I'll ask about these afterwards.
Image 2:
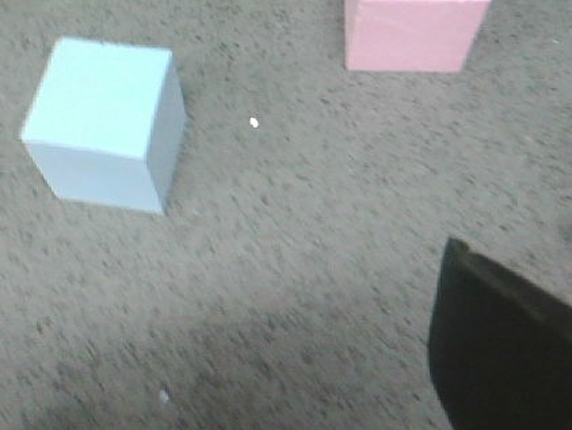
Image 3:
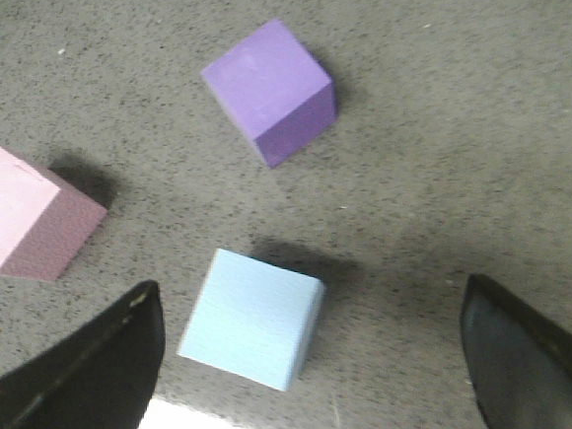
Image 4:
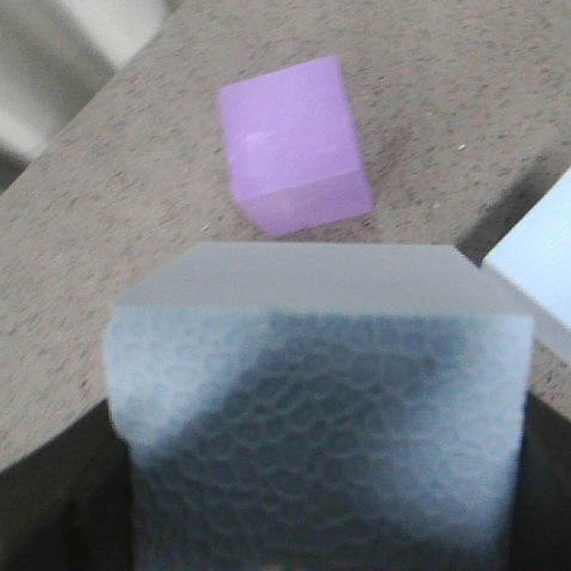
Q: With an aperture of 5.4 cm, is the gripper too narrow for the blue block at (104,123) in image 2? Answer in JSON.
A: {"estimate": true}
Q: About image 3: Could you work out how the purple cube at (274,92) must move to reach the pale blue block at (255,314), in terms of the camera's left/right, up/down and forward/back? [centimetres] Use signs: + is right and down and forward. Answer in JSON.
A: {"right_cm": -1, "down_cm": 12, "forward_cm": -4}
